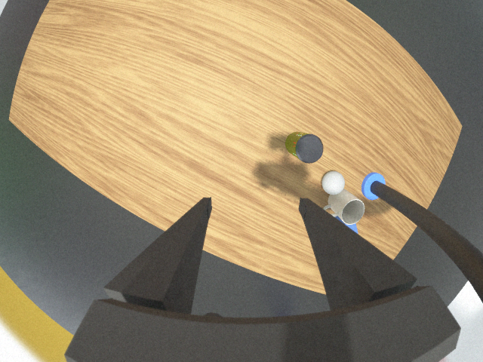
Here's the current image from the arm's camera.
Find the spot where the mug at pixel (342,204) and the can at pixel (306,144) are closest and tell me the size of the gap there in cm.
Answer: 15.6 cm
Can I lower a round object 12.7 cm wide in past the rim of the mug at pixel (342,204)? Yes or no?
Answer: No
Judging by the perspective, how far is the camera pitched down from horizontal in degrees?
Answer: 74°
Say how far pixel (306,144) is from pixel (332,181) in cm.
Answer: 15.7 cm
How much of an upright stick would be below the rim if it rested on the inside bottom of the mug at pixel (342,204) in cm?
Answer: 9.5 cm
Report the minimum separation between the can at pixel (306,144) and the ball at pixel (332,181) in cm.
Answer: 8.3 cm
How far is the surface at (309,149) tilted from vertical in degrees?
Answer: 90°
